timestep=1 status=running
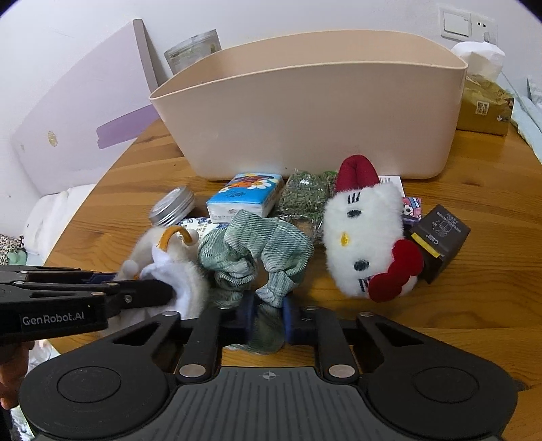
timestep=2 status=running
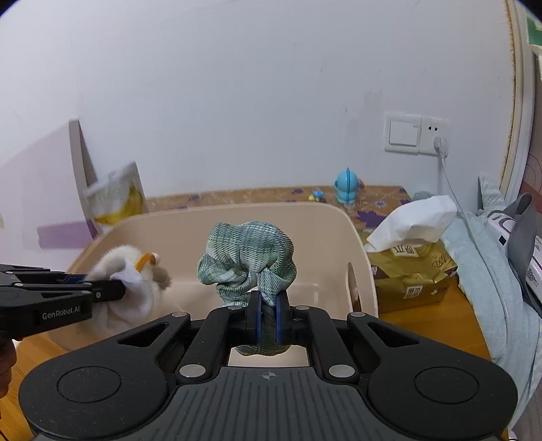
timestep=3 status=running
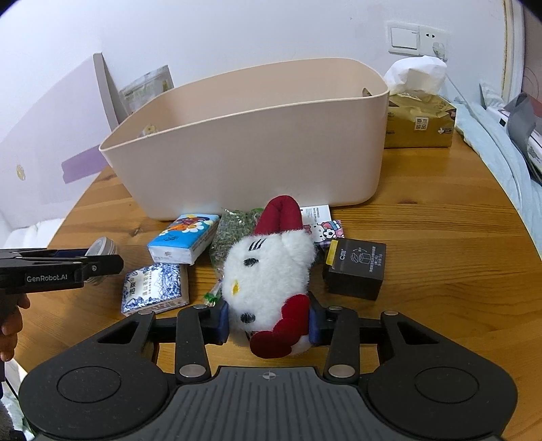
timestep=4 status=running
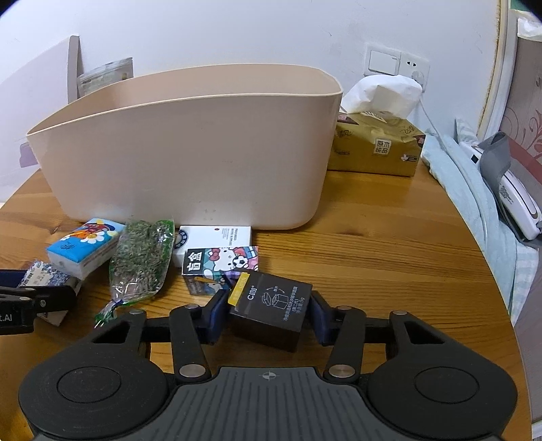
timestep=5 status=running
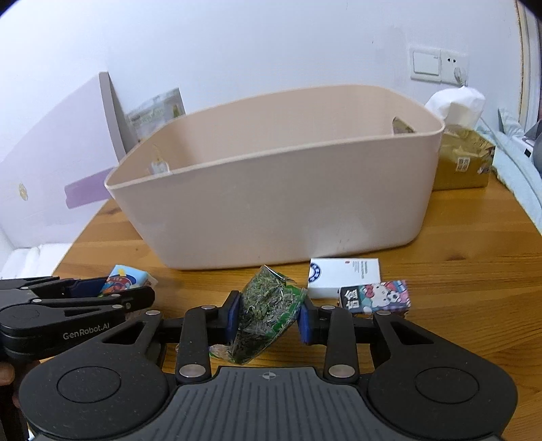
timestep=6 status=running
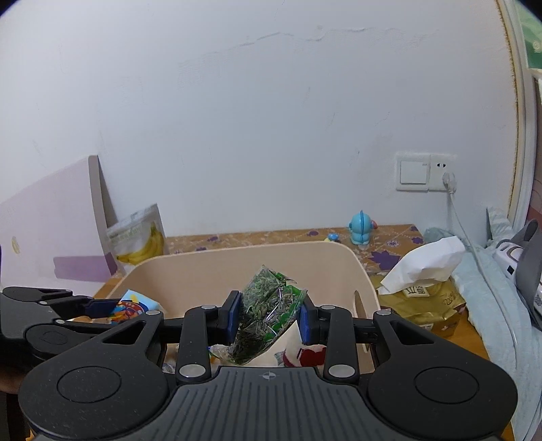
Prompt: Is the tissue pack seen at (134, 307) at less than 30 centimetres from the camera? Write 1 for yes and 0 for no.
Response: 1

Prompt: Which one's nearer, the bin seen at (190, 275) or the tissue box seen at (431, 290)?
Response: the tissue box

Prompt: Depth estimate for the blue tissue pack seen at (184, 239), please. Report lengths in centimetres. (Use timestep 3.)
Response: 20.5 centimetres

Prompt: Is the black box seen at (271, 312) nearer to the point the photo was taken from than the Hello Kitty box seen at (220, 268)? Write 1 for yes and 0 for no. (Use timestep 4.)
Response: 1

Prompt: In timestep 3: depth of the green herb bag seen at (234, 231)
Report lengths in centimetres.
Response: 21.0 centimetres

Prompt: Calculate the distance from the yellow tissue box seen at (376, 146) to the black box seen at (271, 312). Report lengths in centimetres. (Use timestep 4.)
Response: 23.6 centimetres

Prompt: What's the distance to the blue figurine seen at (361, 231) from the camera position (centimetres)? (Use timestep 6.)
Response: 48.6 centimetres

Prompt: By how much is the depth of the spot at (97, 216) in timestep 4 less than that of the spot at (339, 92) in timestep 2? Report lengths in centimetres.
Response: 24.0 centimetres

